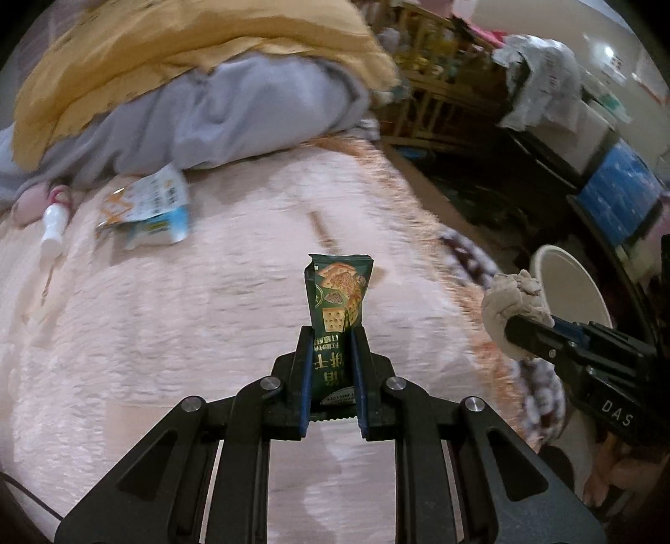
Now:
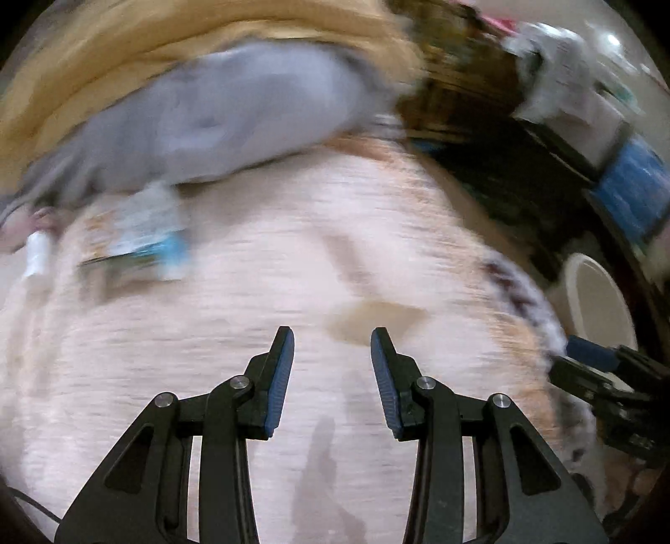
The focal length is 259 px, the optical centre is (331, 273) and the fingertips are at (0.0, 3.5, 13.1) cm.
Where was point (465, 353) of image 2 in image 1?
[424, 307]
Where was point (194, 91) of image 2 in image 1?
[206, 93]
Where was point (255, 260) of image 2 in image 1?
[247, 229]
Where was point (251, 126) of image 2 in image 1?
[251, 124]
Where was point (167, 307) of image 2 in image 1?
[170, 264]
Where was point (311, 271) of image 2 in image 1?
[294, 238]
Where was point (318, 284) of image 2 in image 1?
[300, 247]
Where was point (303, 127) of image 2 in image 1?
[295, 127]
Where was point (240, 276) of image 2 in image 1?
[234, 241]
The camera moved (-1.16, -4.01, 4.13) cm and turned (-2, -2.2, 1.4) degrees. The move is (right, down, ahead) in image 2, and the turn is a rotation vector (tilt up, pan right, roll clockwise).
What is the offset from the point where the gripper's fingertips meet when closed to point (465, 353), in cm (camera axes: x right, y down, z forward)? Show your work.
Same point in image 1: (424, 307)
Lens distortion: too large to triangulate
Depth by eye ≈ 16.9 cm
Right of the camera ≈ 10.1 cm
Down from the camera ≈ 6.0 cm
Offset = (right, down, depth) - fingertips = (10.1, 6.0, 16.9) - (0.0, 3.5, 13.1) = (10.1, 2.5, 3.8) cm
Is that point where the fingertips would close? no
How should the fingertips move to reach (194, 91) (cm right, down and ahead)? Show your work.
Same point in image 1: (206, 93)
Lens distortion: too large to triangulate
Depth by eye ≈ 15.6 cm
Right of the camera ≈ -11.7 cm
Down from the camera ≈ -15.5 cm
Offset = (right, down, depth) - fingertips = (-11.7, -15.5, 15.6) - (0.0, 3.5, 13.1) = (-11.7, -19.0, 2.5) cm
Is that point where the fingertips would close? no
